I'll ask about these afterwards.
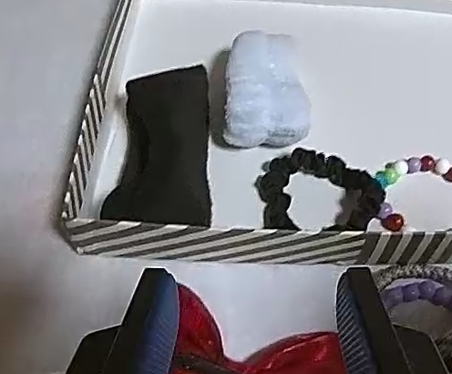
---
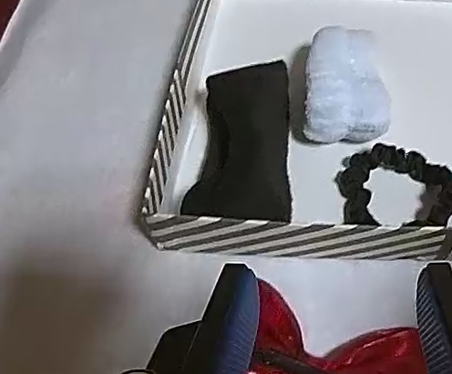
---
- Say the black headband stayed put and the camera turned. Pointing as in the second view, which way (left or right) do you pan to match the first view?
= right
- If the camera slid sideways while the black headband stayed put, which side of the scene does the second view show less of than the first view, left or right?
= right
